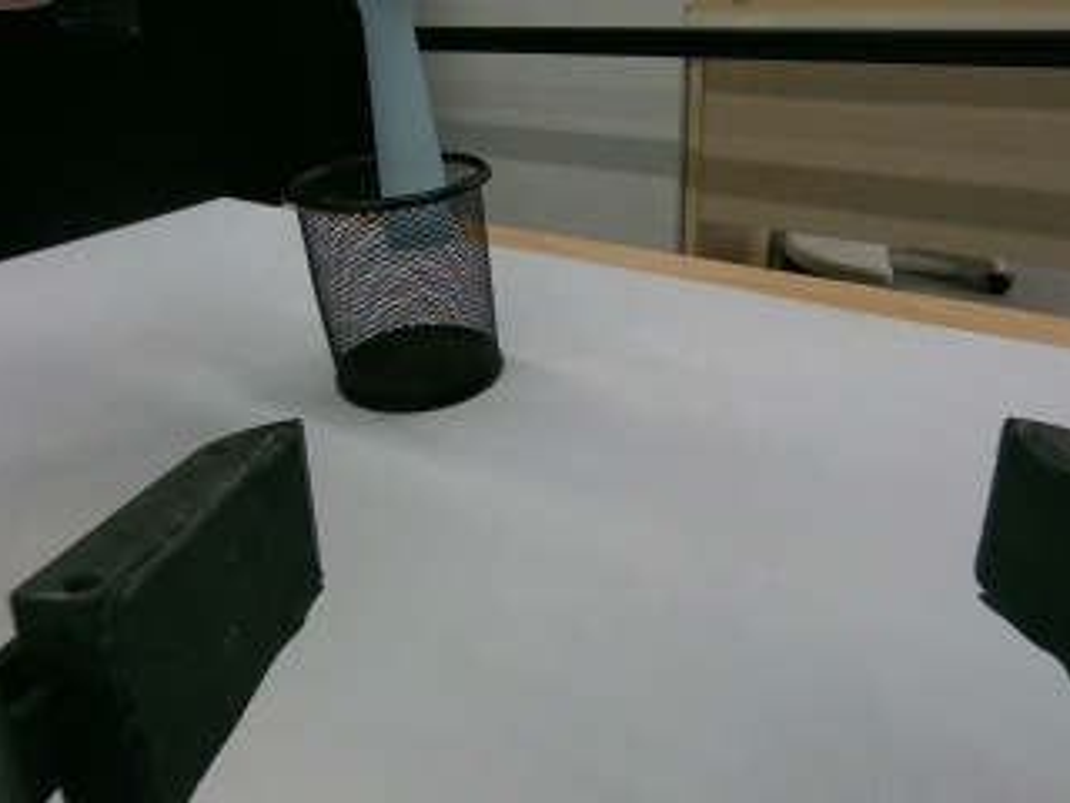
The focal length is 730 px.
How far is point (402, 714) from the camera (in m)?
0.195
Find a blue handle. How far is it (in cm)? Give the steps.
Pixel: (402, 115)
Edges: (371, 100), (427, 90)
Size in pixels = sqrt((427 - 371)^2 + (100 - 90)^2) = 57 px
Real size ≈ 2.5 cm
Distance from the camera = focal length * real size / size in pixels = 730 * 2.5 / 57 = 32.0 cm
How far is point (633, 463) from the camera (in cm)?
29.3
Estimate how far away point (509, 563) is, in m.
0.244
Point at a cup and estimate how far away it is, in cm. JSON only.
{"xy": [396, 302], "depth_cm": 30.8}
